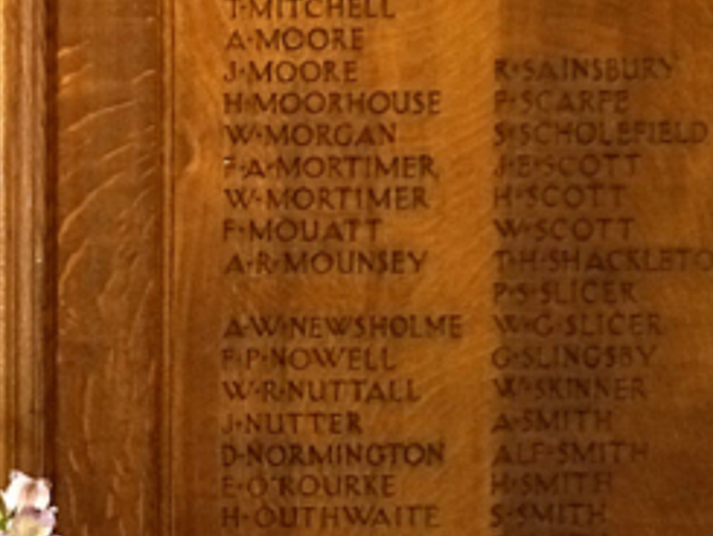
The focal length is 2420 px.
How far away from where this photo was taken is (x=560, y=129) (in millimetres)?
2763

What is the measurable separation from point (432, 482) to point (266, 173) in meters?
0.39

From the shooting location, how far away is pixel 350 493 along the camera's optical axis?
8.91 feet

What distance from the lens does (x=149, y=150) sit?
2.72m

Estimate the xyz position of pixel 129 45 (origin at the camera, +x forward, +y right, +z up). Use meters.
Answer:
(2.72, -0.25, 0.25)

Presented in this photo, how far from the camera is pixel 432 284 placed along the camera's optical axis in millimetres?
2746

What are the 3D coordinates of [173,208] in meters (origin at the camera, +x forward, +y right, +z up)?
(2.73, -0.21, 0.07)

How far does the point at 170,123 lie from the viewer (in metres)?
2.73

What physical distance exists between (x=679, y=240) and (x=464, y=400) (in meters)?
0.30

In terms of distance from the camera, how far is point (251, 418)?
2.71 meters

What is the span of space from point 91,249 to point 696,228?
683mm

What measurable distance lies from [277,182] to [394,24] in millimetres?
221

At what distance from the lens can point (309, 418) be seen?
2718 mm

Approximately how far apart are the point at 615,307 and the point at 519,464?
0.21 m

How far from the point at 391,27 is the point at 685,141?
0.36m

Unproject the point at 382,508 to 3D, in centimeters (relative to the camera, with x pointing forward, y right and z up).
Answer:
(272, 3, -27)

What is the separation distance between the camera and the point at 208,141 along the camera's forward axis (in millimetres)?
2735

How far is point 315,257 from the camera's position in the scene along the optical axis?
2735mm
